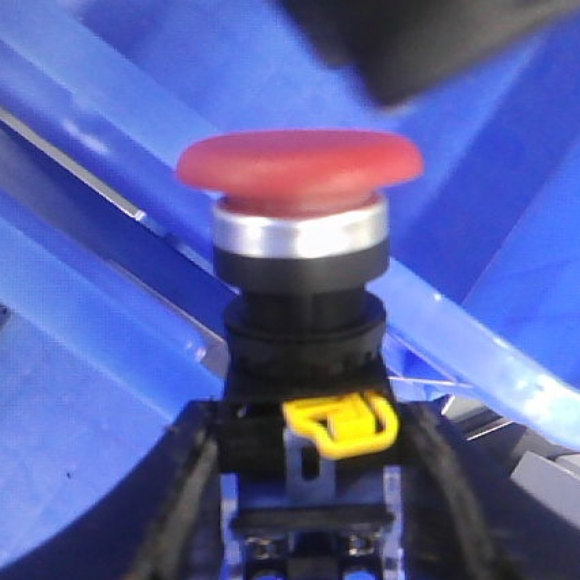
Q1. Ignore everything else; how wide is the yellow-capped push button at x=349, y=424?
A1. 11 millimeters

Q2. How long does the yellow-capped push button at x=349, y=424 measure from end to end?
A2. 17 millimeters

